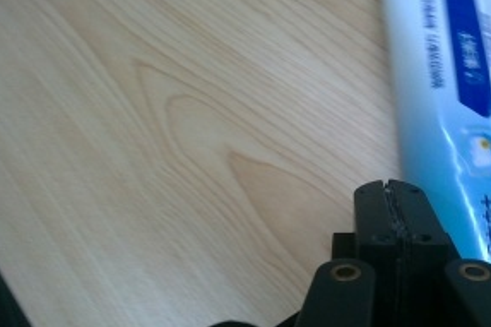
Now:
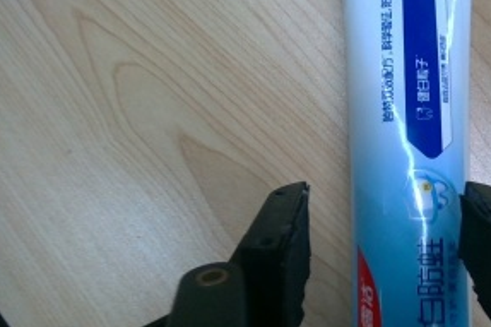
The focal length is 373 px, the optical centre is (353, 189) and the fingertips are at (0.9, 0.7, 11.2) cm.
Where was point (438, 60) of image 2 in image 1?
[485, 33]
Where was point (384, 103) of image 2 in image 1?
[432, 72]
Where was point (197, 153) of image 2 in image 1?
[246, 167]
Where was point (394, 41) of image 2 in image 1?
[437, 21]
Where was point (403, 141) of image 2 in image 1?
[456, 103]
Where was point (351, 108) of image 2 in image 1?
[398, 85]
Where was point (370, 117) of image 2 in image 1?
[419, 86]
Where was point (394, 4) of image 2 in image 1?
out of view
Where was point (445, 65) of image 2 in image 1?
out of view
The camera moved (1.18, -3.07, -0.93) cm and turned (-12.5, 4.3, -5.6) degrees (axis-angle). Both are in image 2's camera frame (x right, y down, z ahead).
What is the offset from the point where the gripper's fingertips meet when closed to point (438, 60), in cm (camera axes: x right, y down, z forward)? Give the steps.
Same point in image 1: (485, 33)
Lens distortion: small
With the camera's turn undone = (485, 33) rotated by (12.5, -4.3, 5.6) degrees = (488, -53)
Shift in y = -53 − 60 = -113 px
Pixels from centre = -53 − 189 = -242 px
Depth = (focal length × move down − pixels from centre × move ahead) ÷ shift = (373 × (-3.07) − (-242) × (-0.93)) ÷ (-113) = (-1145.11 − 225.06) ÷ (-113) = -1370.17 ÷ (-113) = 12.1 cm
Right of the camera = (x − centre x) × depth ÷ focal length = (438 − 353) × 12.1 ÷ 373 = 2.8 cm
Down from the camera = (y − centre y) × depth ÷ focal length = (60 − 189) × 12.1 ÷ 373 = -4.2 cm
Offset = (right, down, depth) − fingertips = (2.8, -4.2, 12.1) − (0.9, 0.7, 11.2) = (1.9, -4.9, 0.9) cm
Is that point where the fingertips would close? no
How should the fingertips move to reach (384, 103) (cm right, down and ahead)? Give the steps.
Same point in image 1: (432, 72)
Lens distortion: small
With the camera's turn undone = (432, 72) rotated by (12.5, -4.3, 5.6) degrees = (425, -15)
Shift in y = -15 − 103 = -118 px
Pixels from centre = -15 − 189 = -204 px
Depth = (focal length × move down − pixels from centre × move ahead) ÷ shift = (373 × (-3.07) − (-204) × (-0.93)) ÷ (-118) = (-1145.11 − 189.72) ÷ (-118) = -1334.83 ÷ (-118) = 11.3 cm
Right of the camera = (x − centre x) × depth ÷ focal length = (384 − 353) × 11.3 ÷ 373 = 0.9 cm
Down from the camera = (y − centre y) × depth ÷ focal length = (103 − 189) × 11.3 ÷ 373 = -2.6 cm
Offset = (right, down, depth) − fingertips = (0.9, -2.6, 11.3) − (0.9, 0.7, 11.2) = (0.0, -3.3, 0.1) cm
Is that point where the fingertips would close? no
